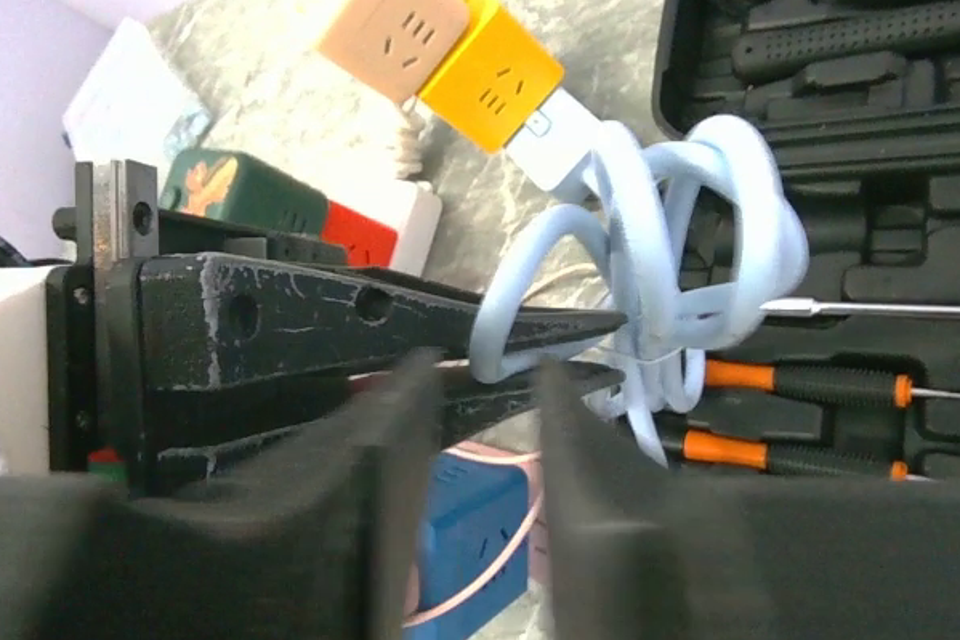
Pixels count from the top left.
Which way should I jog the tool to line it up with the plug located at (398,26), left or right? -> left
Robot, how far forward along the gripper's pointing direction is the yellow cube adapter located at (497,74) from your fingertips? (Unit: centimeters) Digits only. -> 21.4
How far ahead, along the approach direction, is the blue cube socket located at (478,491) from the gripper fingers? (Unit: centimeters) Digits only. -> 3.2
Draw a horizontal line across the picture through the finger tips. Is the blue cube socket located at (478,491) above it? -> no
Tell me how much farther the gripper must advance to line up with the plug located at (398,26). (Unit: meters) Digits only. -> 0.200
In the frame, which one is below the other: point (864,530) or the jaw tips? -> point (864,530)
